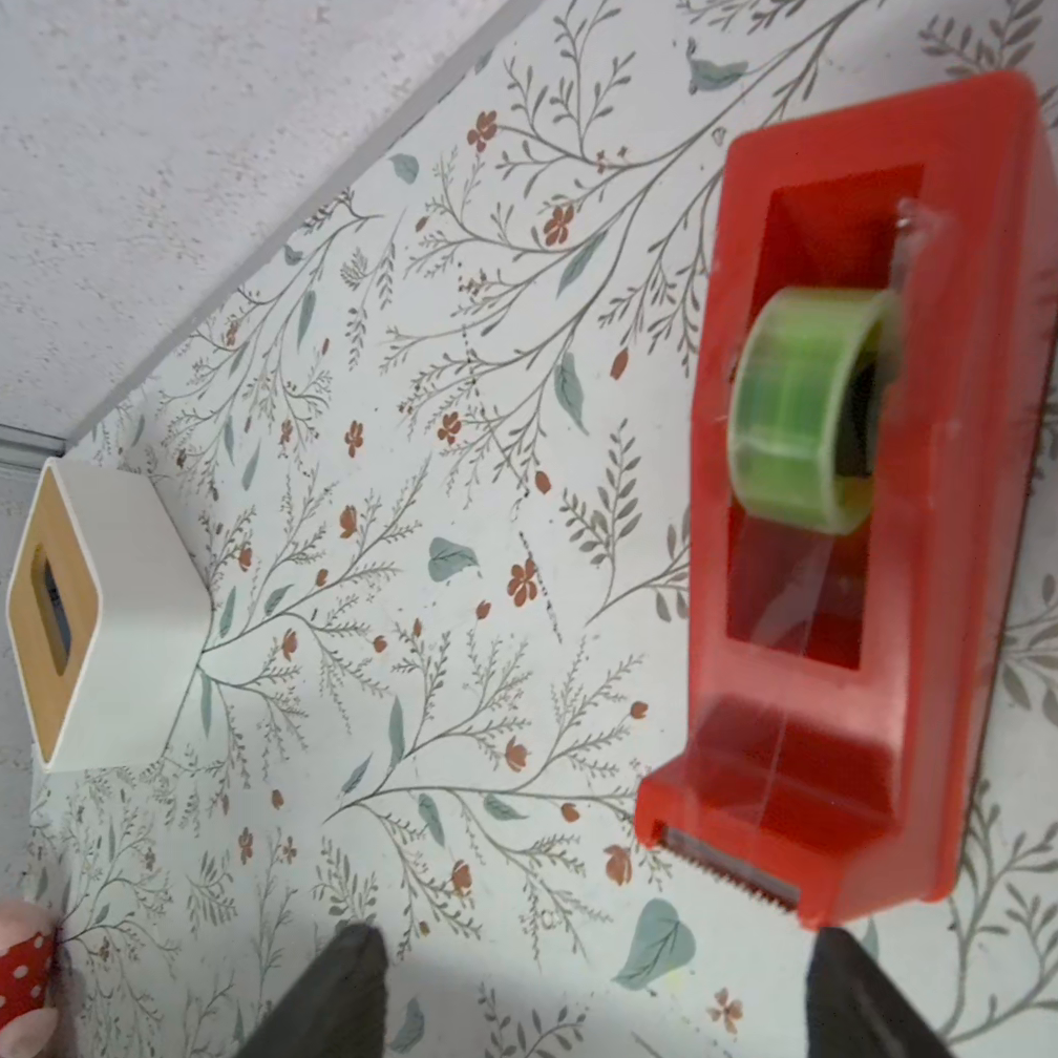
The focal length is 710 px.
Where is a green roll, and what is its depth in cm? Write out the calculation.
Pixel: (804, 432)
Opposite edges: (734, 387), (879, 415)
Size in the image = √((879 - 734)² + (415 - 387)²) = 148 px
True size ≈ 2.6 cm
Distance = focal length · true size / size in the image = 710 · 2.6 / 148 = 12.5 cm
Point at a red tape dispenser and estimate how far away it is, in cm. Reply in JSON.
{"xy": [979, 499], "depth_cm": 13.5}
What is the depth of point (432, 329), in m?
0.325
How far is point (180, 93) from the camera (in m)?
0.386
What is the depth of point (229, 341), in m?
0.461
